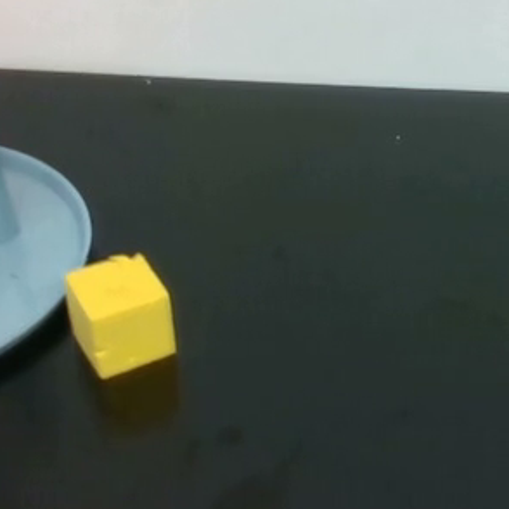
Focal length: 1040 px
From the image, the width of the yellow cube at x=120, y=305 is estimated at 4cm.
